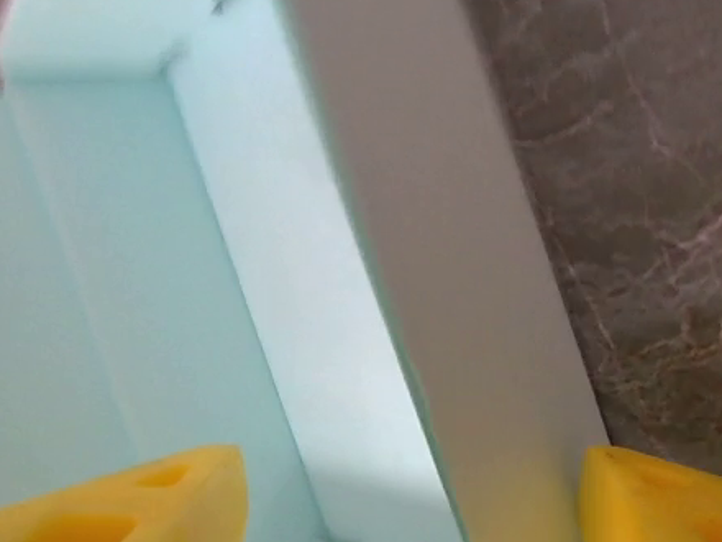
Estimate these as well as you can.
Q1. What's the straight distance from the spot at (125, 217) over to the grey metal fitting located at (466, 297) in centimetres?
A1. not in view

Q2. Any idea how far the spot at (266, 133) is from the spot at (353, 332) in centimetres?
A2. 5.0 centimeters

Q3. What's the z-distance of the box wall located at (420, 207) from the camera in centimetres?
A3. 8.5 centimeters

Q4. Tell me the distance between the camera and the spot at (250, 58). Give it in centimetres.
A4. 14.4 centimeters

